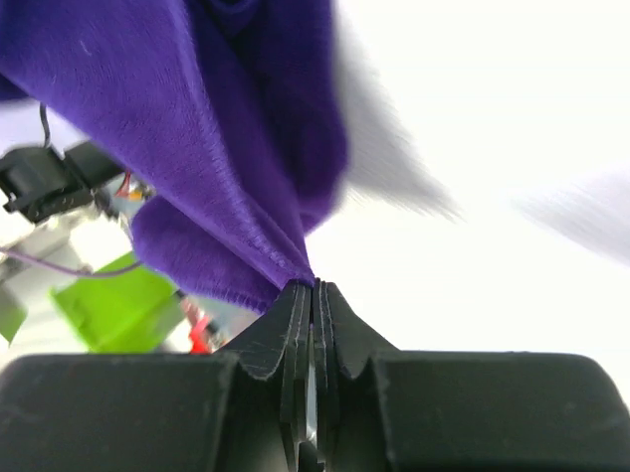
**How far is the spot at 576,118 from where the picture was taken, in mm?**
Somewhere near 115 mm.

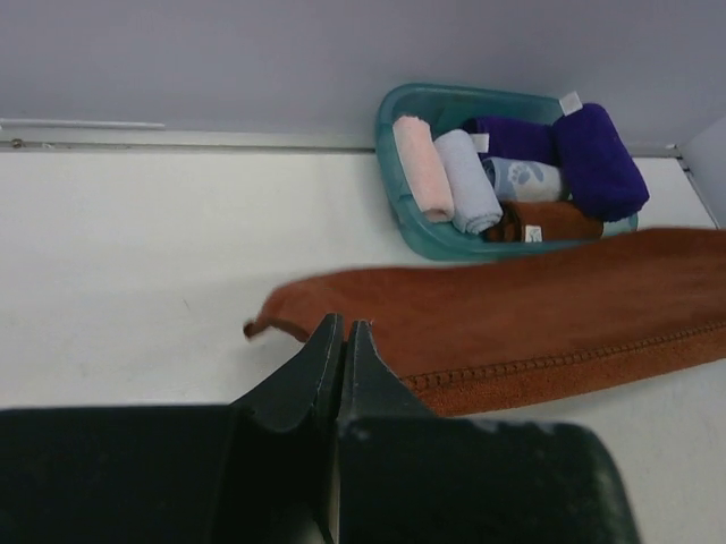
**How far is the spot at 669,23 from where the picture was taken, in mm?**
Somewhere near 546 mm.

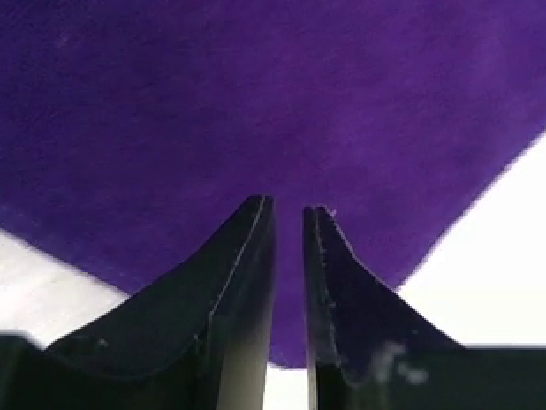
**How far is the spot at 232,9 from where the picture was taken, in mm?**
Somewhere near 151 mm.

